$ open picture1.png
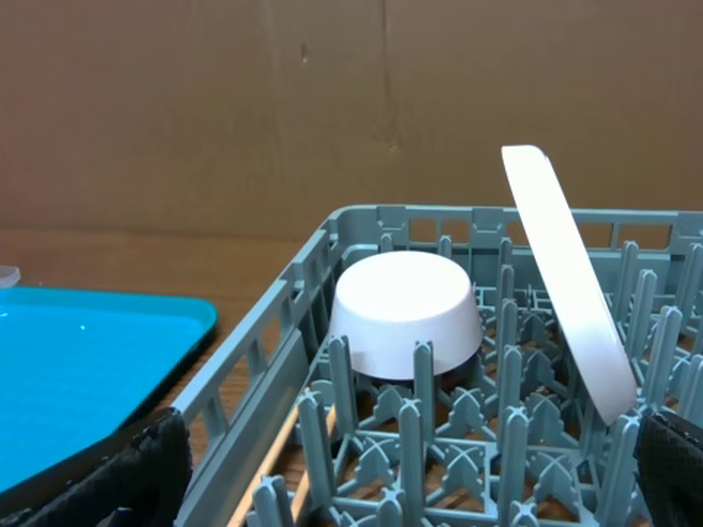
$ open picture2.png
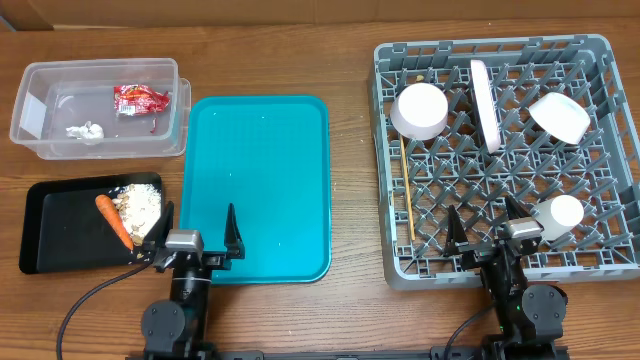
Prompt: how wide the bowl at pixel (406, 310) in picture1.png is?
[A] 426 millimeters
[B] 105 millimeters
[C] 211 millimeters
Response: B

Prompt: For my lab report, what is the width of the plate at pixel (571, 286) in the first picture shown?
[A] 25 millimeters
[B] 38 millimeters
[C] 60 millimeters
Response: A

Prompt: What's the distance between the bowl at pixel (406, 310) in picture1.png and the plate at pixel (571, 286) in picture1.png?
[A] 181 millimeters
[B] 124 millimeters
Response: B

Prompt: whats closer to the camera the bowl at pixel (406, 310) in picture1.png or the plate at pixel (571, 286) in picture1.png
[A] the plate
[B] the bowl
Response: A

